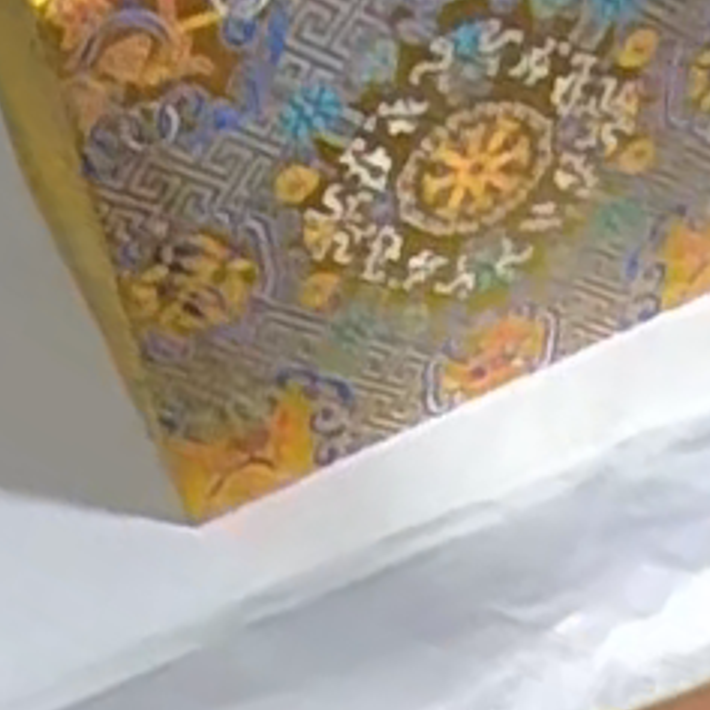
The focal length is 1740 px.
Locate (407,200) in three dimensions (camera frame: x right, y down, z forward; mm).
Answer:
(13, -38, 421)

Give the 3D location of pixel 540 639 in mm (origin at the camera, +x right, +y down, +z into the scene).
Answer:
(51, 79, 489)

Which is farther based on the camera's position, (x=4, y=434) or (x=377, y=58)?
(x=4, y=434)

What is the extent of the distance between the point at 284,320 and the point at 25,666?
117 millimetres

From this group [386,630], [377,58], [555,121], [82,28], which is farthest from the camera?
[386,630]

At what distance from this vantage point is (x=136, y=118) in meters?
0.36

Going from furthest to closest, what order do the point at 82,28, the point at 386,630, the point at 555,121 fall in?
the point at 386,630
the point at 555,121
the point at 82,28

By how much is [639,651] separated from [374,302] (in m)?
0.14

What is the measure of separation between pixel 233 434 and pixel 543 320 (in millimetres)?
94

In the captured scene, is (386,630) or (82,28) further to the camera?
(386,630)

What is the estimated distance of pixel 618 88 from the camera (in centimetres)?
42.5

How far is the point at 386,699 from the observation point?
47.9cm

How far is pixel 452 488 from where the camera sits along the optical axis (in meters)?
0.48

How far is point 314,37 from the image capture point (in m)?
0.37

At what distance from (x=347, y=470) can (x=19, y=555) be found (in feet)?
0.30

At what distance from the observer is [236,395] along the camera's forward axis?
441mm

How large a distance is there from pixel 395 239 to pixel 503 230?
0.108 feet

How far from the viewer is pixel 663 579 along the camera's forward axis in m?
0.50

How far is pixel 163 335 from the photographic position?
1.361 feet

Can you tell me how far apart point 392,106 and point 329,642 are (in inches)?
6.08

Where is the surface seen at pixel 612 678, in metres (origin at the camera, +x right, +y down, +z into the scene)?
(0.072, 0.090, 0.495)

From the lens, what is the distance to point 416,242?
43.3 centimetres

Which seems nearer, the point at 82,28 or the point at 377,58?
the point at 82,28
